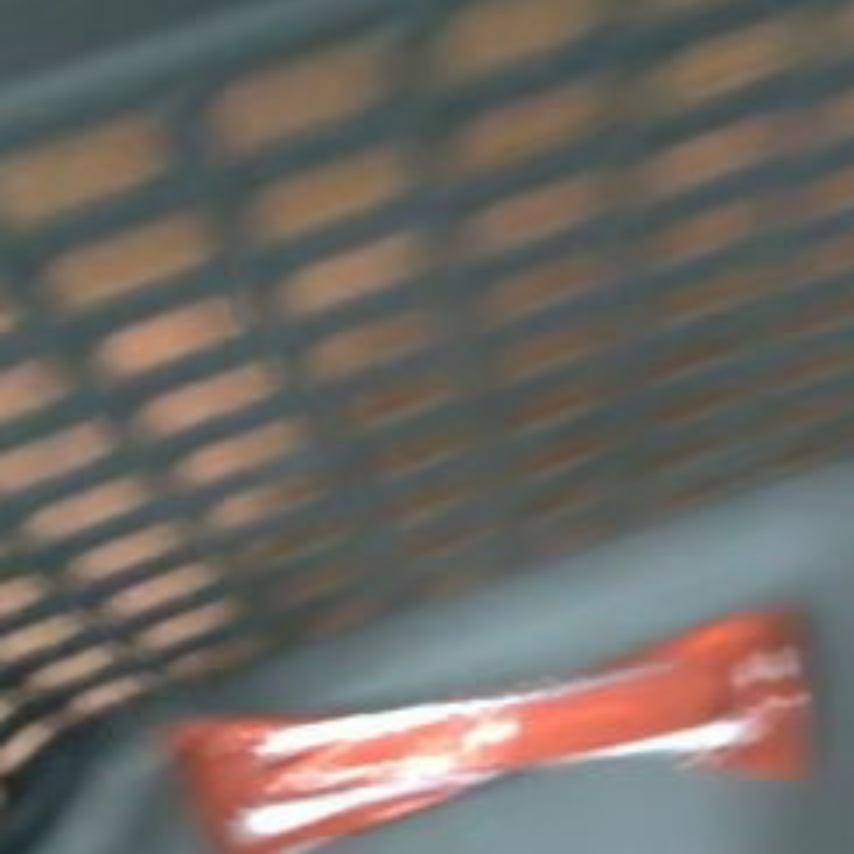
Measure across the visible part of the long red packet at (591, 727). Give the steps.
Actual span ≈ 18.6 cm
Edges: (192, 800), (809, 688)
Span in pixels = √((809 - 192)² + (800 - 688)²) = 627 px
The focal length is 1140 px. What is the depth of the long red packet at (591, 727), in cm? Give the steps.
Distance from the camera = focal length · actual span / span in pixels = 1140 · 18.6 / 627 = 33.8 cm
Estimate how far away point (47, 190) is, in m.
0.174
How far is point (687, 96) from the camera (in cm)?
20.3
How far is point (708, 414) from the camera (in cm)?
30.4
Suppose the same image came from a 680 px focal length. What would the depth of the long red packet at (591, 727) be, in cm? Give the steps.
Distance from the camera = focal length · actual span / span in pixels = 680 · 18.6 / 627 = 20.2 cm
